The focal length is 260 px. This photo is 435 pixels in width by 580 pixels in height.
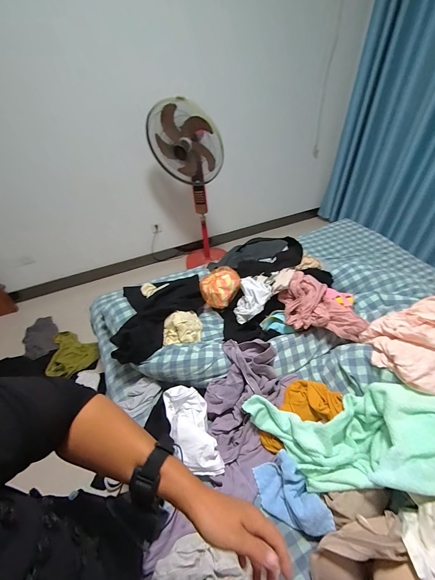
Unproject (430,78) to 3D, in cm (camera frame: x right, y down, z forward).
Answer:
(140.6, -138.4, 173.1)

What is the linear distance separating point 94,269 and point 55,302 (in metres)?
0.39

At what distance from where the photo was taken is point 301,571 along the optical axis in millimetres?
587

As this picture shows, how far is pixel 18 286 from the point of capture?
206.3cm

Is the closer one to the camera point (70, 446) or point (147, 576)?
point (70, 446)

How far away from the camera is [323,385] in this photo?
82.1cm

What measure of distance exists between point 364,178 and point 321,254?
4.265 ft

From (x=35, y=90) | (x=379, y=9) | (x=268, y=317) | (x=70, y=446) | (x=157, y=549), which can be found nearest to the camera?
(x=70, y=446)

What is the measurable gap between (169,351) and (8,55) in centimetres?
82.1

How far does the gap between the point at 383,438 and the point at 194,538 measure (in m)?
0.55

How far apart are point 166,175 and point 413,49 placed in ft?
5.98

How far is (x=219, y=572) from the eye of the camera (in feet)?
1.89

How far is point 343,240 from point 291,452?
1.35 meters

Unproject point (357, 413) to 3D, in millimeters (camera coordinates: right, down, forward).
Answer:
(409, 363, 720)

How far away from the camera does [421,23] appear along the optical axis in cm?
166.7

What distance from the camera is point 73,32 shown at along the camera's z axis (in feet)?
1.28

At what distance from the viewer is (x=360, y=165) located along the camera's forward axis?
2.31 metres

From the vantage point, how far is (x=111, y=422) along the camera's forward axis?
325mm

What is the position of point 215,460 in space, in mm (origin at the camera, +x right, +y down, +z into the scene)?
(-6, 499, 730)

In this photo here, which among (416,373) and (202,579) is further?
(416,373)

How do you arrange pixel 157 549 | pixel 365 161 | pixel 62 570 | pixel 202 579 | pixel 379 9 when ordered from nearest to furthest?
pixel 62 570 → pixel 202 579 → pixel 157 549 → pixel 379 9 → pixel 365 161

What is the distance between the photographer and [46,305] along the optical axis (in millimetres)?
2060
